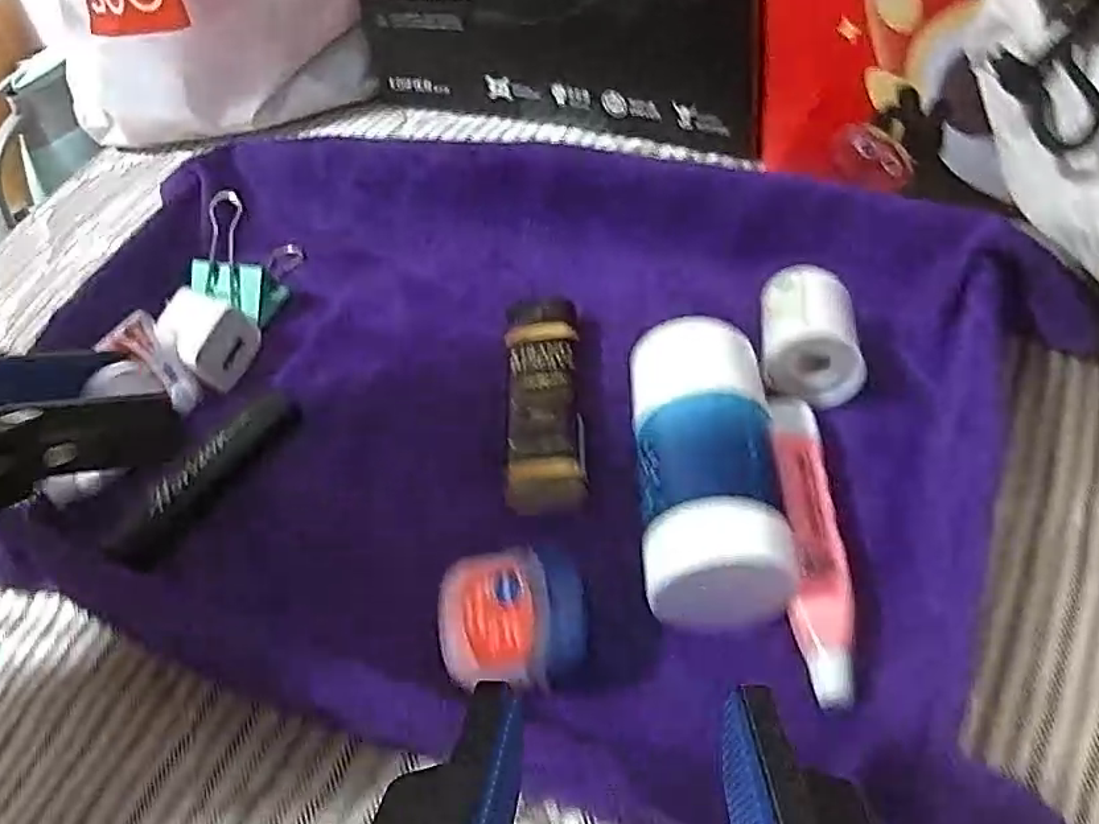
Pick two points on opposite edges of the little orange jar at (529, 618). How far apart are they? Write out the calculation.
Real span ≈ 3.5 cm
Edges: (439, 623), (587, 616)
Apparent span = √((587 - 439)² + (623 - 616)²) = 148 px
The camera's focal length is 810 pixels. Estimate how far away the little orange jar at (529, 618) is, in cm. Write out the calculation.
Depth = focal length · real span / apparent span = 810 · 3.5 / 148 = 19.2 cm
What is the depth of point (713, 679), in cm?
19.2
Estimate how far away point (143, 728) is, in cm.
19.8
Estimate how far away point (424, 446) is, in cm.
24.3
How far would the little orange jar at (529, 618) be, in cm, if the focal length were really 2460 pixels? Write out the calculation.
Depth = focal length · real span / apparent span = 2460 · 3.5 / 148 = 58.2 cm
